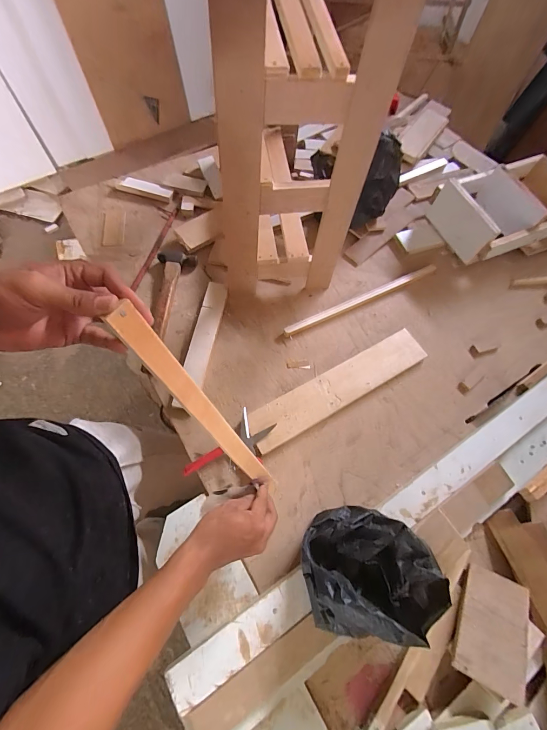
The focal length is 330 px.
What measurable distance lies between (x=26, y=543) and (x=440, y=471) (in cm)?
59.7

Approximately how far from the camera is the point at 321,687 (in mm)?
476

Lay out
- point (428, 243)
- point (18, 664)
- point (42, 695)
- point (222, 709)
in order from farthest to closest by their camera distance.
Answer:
point (428, 243), point (222, 709), point (42, 695), point (18, 664)

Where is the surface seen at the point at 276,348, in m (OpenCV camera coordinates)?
(0.006, -0.036, 0.708)

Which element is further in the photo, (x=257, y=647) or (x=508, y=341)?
(x=508, y=341)

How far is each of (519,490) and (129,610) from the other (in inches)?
24.93

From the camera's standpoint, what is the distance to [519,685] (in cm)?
44.8

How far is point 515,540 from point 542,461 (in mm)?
171

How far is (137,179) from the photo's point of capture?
2.914 ft

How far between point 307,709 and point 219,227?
0.909 meters

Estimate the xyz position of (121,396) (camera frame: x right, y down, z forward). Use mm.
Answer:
(-647, 135, 1398)

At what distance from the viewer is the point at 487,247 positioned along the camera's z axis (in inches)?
30.19

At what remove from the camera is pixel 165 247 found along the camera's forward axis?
0.808 metres

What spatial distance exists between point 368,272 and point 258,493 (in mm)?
603

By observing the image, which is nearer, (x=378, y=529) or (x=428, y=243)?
(x=378, y=529)

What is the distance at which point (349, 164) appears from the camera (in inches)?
20.07

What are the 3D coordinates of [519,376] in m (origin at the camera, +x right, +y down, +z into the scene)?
(0.539, 0.024, 0.719)

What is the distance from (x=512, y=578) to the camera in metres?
0.531

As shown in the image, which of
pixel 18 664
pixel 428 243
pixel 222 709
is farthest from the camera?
pixel 428 243

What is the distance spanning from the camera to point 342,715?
0.466 meters

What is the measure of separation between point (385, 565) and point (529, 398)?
473 millimetres

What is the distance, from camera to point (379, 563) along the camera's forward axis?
1.570 ft
